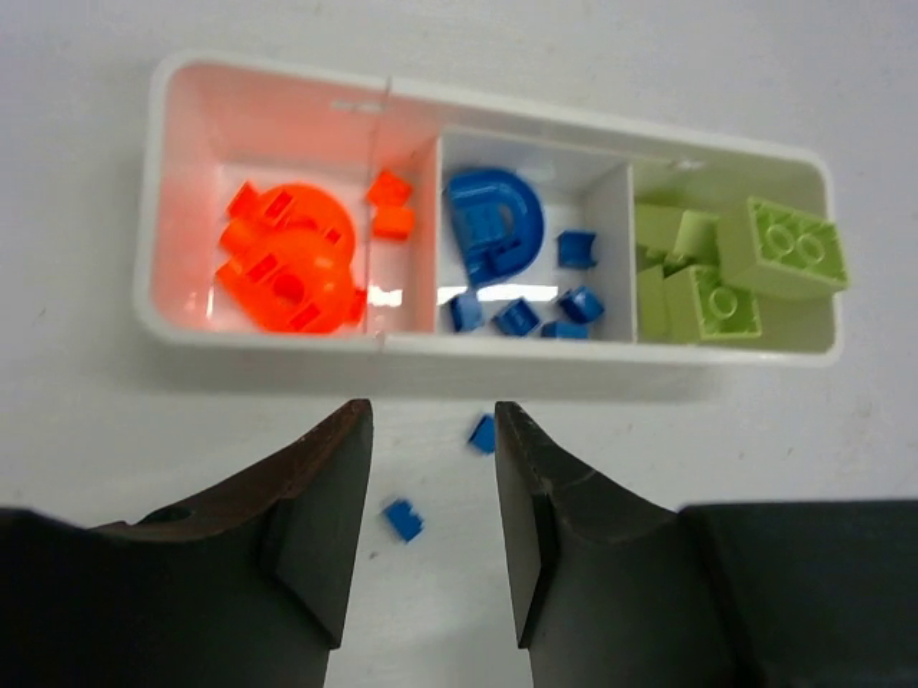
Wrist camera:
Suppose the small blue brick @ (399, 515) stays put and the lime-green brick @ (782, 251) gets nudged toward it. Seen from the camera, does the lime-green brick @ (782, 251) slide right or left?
Left.

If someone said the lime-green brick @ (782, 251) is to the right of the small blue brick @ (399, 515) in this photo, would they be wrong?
No.

